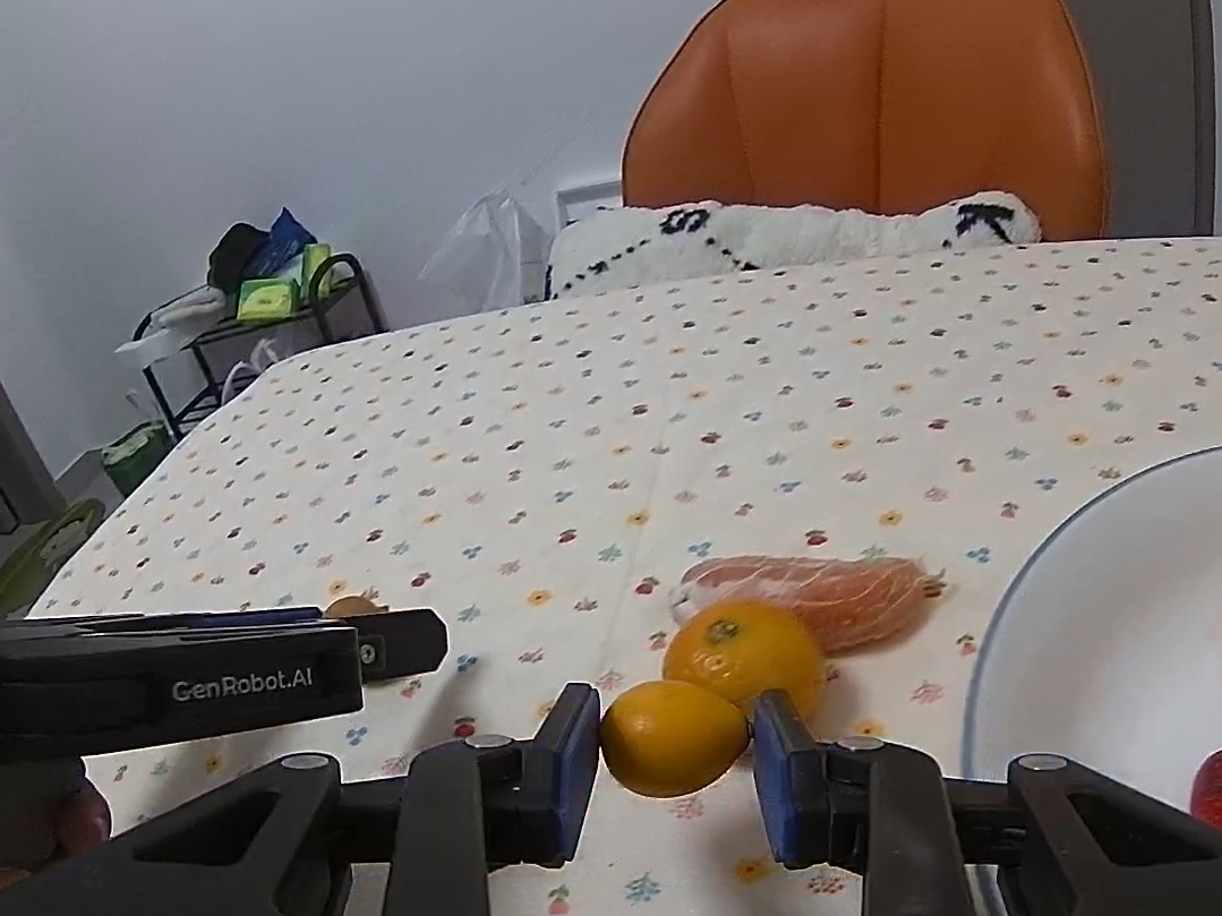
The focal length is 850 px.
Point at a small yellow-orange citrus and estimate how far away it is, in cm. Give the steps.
Position in the image: (675, 736)
Opposite edges: (674, 681), (674, 797)
Apparent size = 797 - 681 = 116 px
Real size ~ 2.0 cm
Depth = focal length * real size / apparent size = 850 * 2.0 / 116 = 14.7 cm
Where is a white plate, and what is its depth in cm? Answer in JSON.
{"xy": [1088, 572], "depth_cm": 18.8}
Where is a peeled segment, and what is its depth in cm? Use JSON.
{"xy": [805, 600], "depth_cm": 22.0}
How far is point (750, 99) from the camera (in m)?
0.755
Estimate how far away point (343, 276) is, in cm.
178.0
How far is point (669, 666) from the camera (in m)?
0.204
